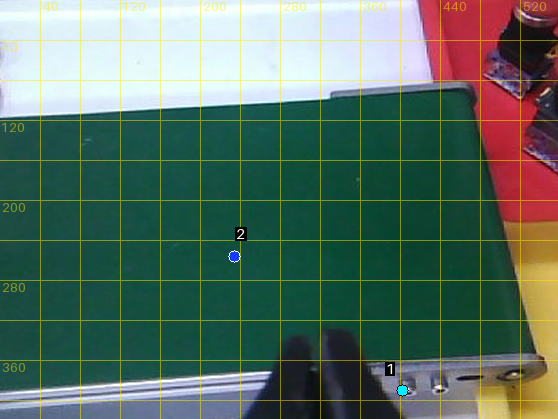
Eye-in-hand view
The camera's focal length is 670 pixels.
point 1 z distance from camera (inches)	11.3
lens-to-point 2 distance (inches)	12.3
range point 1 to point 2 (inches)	3.8
